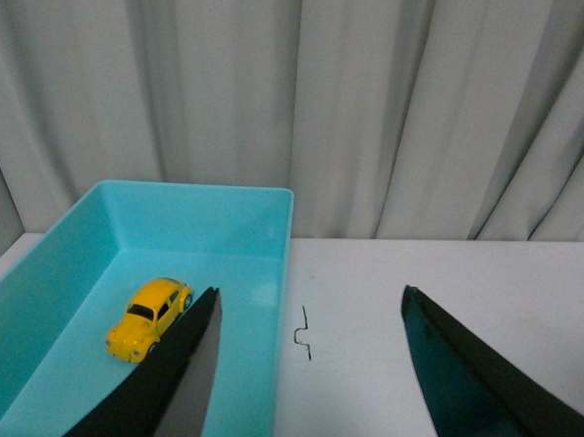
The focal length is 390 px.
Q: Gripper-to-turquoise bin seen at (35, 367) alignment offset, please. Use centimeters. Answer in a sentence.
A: Pointing the fingers straight at the turquoise bin calls for a shift of 22.7 centimeters left and 24.2 centimeters down.
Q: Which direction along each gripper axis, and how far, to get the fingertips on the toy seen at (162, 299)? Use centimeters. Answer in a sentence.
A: For the jaws to reach the toy seen at (162, 299), they need to travel 11.6 centimeters left, 20.7 centimeters down and 21.7 centimeters forward.
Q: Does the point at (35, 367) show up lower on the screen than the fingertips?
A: Yes.
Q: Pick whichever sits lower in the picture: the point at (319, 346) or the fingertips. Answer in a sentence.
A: In the picture, the point at (319, 346) appears lower than the fingertips.
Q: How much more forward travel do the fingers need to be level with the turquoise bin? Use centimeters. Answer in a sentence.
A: Along the gripper's pointing direction, the turquoise bin lies ahead of the fingertips by 16.2 centimeters.
